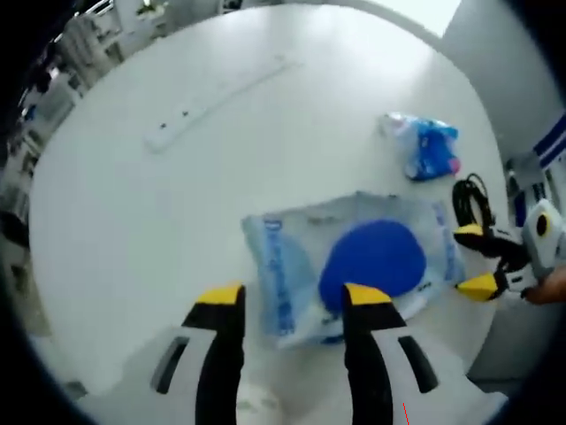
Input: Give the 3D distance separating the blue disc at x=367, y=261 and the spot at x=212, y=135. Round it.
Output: 20 centimetres
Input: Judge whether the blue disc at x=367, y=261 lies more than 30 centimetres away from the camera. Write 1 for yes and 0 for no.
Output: 0
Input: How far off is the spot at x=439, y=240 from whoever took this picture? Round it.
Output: 15 centimetres
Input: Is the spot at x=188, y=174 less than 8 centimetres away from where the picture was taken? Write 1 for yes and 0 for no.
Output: 0
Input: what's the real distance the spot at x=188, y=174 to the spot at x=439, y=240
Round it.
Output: 27 centimetres
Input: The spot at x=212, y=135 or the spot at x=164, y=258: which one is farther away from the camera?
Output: the spot at x=212, y=135
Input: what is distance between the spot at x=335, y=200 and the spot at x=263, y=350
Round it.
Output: 14 centimetres
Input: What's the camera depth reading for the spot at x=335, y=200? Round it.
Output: 15 centimetres
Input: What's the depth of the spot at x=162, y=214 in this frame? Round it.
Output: 15 centimetres
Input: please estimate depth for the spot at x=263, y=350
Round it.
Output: 12 centimetres
